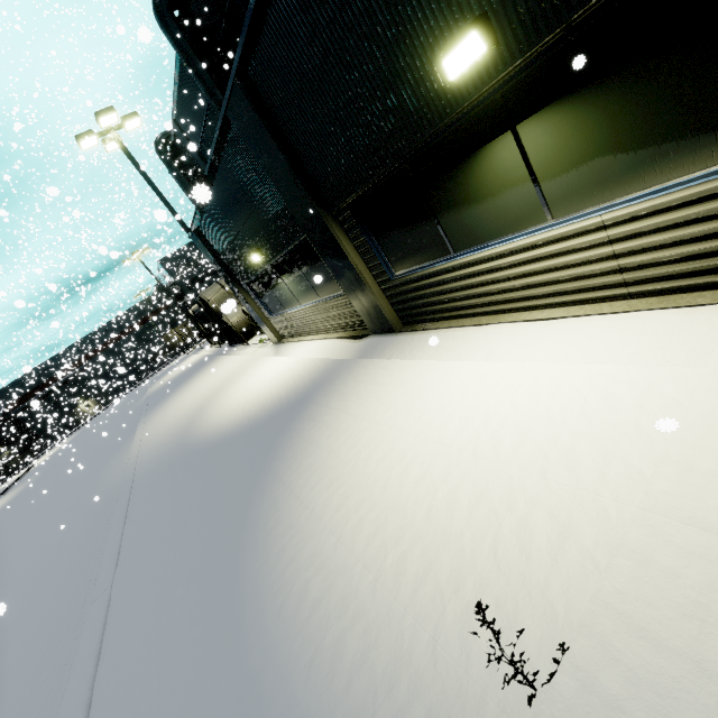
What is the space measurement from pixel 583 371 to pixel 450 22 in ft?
11.2

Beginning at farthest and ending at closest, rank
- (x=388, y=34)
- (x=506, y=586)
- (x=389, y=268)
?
(x=389, y=268), (x=388, y=34), (x=506, y=586)

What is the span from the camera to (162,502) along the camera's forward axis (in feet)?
21.7

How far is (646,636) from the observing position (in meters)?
1.60

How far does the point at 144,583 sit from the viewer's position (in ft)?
14.8

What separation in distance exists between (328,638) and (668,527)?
2.18 metres

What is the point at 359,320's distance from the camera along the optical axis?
8.59 metres

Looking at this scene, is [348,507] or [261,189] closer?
[348,507]

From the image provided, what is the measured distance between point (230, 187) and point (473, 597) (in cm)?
956

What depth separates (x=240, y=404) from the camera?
363 inches

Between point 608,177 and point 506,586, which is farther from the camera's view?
point 608,177

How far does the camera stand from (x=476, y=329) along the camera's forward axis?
539 cm

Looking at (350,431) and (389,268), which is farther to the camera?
(389,268)

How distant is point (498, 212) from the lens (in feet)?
14.3

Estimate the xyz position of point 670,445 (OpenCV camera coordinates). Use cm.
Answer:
(191, 53, 221)

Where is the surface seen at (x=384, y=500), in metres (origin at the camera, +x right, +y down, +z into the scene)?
(0.23, 1.29, 3.25)

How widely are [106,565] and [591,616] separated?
665cm

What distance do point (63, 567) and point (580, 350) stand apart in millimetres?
10448

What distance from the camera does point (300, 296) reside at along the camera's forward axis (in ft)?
34.8

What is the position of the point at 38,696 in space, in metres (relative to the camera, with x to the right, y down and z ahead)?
(-3.88, 4.08, 4.35)

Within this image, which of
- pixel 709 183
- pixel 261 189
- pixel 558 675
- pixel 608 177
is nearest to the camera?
pixel 558 675

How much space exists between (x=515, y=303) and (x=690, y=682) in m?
4.14

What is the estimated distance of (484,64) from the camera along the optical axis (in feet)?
11.0
